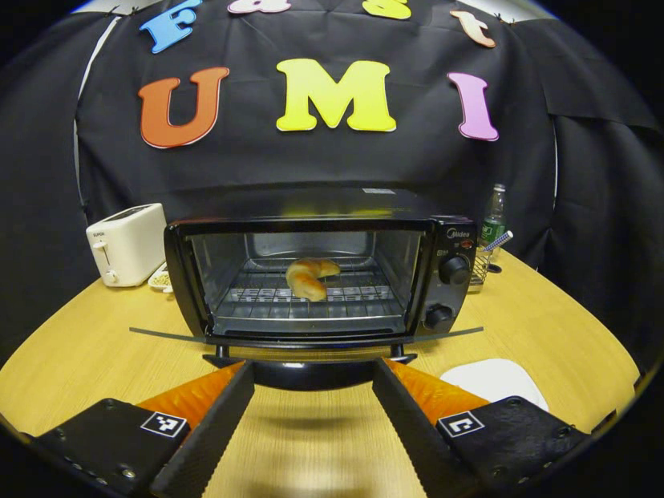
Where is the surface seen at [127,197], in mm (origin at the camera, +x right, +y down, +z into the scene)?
(-609, -184, 575)

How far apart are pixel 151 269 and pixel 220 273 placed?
277 millimetres

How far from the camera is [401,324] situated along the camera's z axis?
0.291 m

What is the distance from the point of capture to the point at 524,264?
1.662ft

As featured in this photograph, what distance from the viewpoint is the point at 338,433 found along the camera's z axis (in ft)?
0.576

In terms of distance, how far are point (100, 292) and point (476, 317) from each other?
28.00 inches

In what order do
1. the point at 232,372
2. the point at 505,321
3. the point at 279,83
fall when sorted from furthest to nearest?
the point at 279,83 → the point at 505,321 → the point at 232,372

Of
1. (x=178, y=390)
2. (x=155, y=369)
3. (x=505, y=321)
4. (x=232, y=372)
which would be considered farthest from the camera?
(x=505, y=321)

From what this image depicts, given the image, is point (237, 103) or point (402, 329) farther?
point (237, 103)

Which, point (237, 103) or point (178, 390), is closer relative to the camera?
point (178, 390)

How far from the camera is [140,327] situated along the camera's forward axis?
29.3cm

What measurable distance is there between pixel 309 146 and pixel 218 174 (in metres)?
0.251

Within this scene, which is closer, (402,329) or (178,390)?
(178,390)

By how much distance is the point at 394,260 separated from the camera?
33.4cm

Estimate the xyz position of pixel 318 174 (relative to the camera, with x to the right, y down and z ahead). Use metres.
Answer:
(-0.032, -0.214, 0.622)

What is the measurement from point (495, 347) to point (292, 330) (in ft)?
0.897

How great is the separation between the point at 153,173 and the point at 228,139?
9.72 inches

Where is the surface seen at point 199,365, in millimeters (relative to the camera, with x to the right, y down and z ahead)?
(-157, 157, 246)

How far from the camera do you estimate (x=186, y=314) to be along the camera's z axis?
245mm

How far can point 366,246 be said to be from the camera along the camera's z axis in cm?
45.4

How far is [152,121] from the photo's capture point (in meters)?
0.508

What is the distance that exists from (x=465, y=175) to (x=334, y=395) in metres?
0.713

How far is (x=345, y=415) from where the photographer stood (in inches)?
7.76
